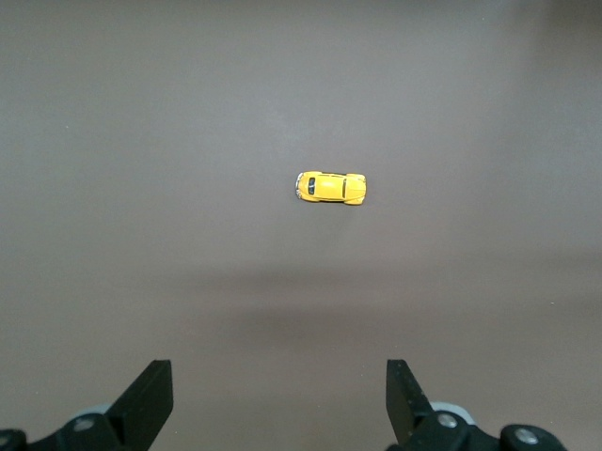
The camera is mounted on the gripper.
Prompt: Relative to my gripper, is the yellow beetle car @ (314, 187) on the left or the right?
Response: right

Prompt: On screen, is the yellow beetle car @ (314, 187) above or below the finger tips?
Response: above

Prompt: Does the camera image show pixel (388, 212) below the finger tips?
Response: no

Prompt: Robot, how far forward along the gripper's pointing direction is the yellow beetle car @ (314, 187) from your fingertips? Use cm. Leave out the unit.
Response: 40.3

